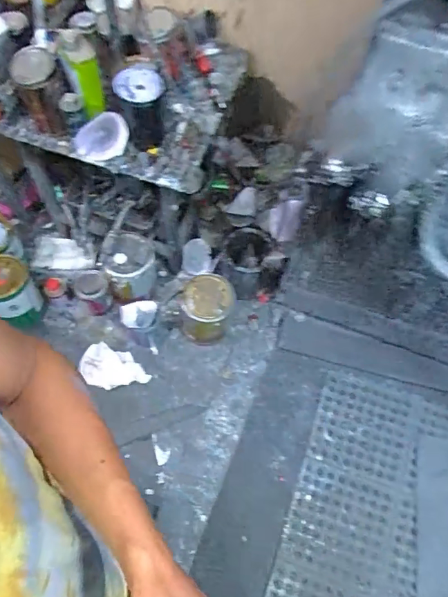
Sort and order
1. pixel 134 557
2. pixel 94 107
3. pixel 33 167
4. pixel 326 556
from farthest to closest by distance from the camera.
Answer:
pixel 33 167, pixel 326 556, pixel 94 107, pixel 134 557

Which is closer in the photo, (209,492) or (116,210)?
(209,492)

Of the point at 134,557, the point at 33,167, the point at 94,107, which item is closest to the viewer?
the point at 134,557

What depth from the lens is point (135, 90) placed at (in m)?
0.99

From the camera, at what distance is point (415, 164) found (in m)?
0.83

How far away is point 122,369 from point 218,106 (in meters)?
0.79

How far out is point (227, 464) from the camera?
4.422 ft

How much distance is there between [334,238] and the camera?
107.6 centimetres

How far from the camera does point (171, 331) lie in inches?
58.71

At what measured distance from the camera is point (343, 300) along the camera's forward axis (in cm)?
138.8

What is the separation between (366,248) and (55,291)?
0.98m

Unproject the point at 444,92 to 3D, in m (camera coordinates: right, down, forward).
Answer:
(0.346, -0.319, 0.778)

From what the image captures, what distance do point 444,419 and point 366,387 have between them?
256 mm

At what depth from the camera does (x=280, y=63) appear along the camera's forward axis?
4.446ft

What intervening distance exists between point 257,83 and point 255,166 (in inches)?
9.51

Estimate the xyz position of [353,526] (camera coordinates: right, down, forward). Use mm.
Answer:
(379, 671, 1279)

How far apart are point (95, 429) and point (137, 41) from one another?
38.68 inches

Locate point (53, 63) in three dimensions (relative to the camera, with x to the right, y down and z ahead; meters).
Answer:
(-0.372, -0.502, 1.036)

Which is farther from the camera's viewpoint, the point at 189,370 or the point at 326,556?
the point at 189,370

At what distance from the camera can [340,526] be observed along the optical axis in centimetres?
127.3

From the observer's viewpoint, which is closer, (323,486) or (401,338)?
(323,486)

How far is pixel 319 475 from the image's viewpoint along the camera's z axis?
1.33 metres

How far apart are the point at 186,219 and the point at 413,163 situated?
0.82 meters
